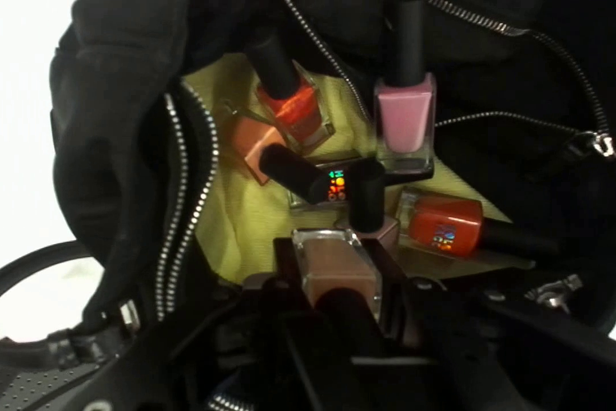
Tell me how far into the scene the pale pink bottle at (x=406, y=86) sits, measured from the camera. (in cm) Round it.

About 19 centimetres.

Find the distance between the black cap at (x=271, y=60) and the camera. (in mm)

It's 182 millimetres away.

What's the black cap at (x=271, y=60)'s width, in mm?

16 millimetres or so.

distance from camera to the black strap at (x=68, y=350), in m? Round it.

0.15 metres.

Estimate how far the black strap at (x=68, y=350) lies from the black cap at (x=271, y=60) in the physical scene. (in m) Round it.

I'd say 0.14 metres.

